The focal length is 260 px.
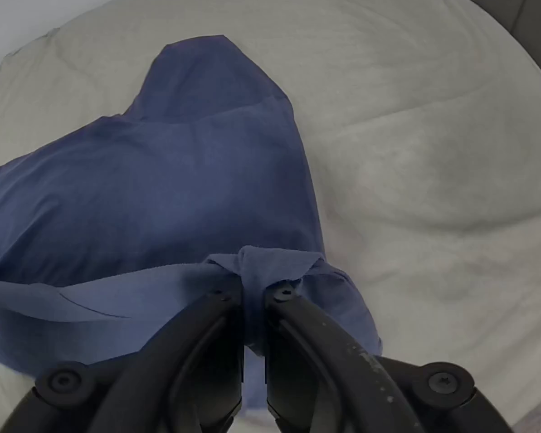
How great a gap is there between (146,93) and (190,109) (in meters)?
0.07

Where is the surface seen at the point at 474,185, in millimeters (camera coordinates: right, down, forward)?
(212, -21, 214)

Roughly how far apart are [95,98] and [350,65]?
39.2cm

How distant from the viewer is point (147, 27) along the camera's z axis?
0.40m

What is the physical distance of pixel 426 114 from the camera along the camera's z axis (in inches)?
9.72

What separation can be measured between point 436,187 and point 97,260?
344mm

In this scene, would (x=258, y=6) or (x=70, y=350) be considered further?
(x=258, y=6)

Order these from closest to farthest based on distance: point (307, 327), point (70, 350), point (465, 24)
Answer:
point (307, 327) → point (70, 350) → point (465, 24)

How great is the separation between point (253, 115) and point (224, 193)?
92 millimetres

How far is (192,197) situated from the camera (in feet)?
0.78

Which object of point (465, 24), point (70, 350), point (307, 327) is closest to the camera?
point (307, 327)

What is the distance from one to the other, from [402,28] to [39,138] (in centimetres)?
64.1

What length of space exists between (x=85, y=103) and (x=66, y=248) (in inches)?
9.76

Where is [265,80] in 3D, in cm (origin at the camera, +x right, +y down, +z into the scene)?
(-0.6, -16.0, 27.6)

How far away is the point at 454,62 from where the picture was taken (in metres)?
0.27

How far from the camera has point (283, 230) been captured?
21.8 cm

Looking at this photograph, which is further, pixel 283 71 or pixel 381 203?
pixel 283 71

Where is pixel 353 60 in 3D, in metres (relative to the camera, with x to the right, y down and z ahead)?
(0.115, -0.202, 0.288)

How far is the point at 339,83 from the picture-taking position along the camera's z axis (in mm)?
275

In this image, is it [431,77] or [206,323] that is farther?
[431,77]

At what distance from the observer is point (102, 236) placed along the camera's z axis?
0.763 feet

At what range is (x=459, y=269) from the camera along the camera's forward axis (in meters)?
0.19

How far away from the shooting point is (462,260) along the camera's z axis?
0.20 m
